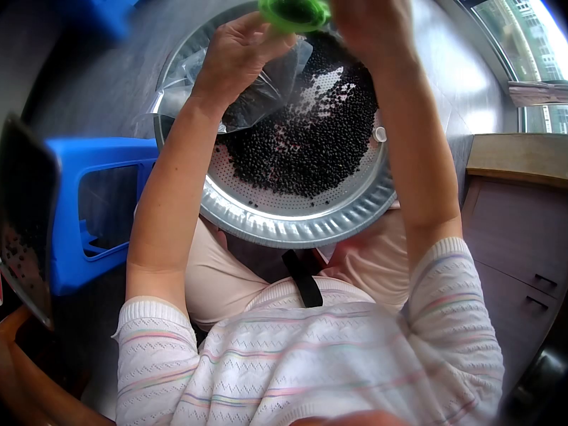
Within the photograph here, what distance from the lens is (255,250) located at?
0.763m

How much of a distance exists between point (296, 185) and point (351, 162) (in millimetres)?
119

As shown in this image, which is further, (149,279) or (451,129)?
(451,129)

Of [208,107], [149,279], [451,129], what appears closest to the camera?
[208,107]

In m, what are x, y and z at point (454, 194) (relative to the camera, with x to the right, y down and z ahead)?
(0.189, -0.018, 0.187)

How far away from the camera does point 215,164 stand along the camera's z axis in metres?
0.377

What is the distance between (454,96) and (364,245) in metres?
1.072

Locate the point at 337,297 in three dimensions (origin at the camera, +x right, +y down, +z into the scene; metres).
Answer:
(0.093, 0.146, 0.350)

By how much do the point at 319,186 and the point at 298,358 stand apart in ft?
1.018

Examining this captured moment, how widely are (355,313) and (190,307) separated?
0.830 ft

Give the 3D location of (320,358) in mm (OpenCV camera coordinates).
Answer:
(36, 136, 170)

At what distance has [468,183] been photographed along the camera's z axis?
35.22 inches

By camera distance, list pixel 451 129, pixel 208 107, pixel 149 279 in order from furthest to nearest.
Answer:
pixel 451 129 > pixel 149 279 > pixel 208 107

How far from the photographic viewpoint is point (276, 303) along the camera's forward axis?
35.0 cm

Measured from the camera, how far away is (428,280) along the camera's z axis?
0.178 meters

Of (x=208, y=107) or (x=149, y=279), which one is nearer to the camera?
(x=208, y=107)

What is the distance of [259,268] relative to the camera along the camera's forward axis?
0.775 meters

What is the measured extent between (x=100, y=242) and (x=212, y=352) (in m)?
0.775

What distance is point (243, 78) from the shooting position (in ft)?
0.559

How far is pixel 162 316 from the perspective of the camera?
0.537 ft

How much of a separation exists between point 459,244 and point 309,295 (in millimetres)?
244

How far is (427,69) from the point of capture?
73.0 cm
